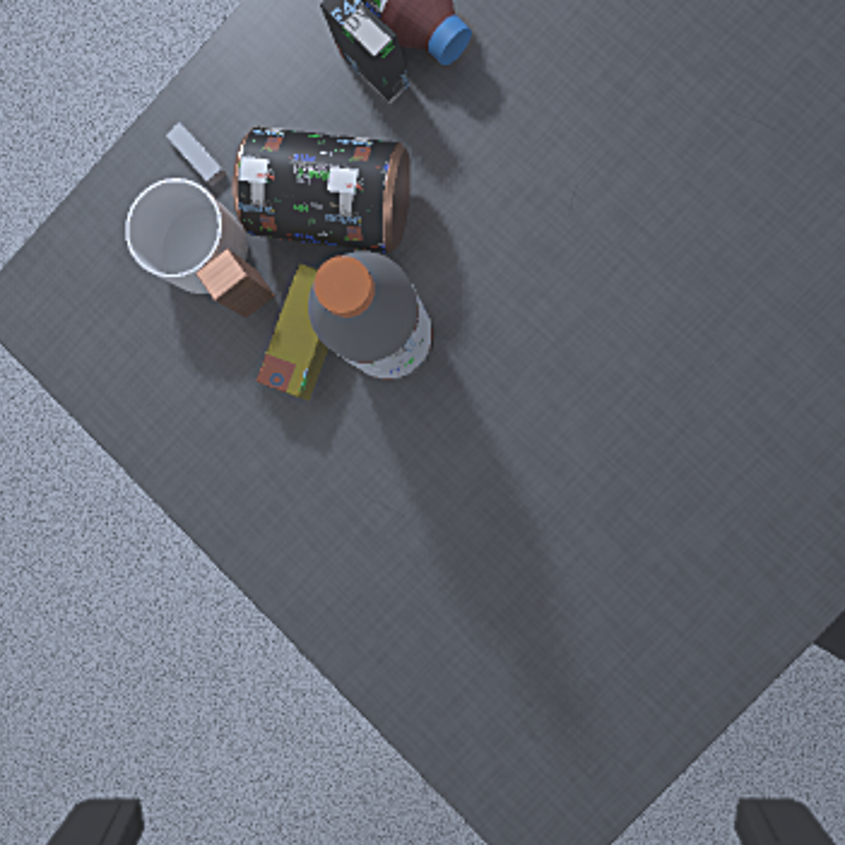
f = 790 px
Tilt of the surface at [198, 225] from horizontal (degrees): 0°
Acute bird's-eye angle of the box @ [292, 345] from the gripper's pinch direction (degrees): 69°
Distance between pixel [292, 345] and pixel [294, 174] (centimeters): 12cm
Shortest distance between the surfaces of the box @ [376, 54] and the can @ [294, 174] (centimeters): 4cm
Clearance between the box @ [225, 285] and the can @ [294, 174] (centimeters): 2cm
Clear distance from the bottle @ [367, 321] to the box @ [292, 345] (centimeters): 1cm
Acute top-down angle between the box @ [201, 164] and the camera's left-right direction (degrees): 48°
